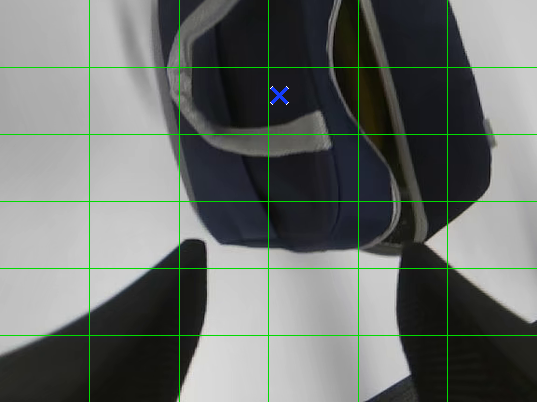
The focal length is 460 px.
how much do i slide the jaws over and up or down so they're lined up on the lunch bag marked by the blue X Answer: 1.3 cm left and 2.1 cm up should do it.
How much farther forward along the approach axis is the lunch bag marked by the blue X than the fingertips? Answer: Roughly 13.2 cm ahead of the tips.
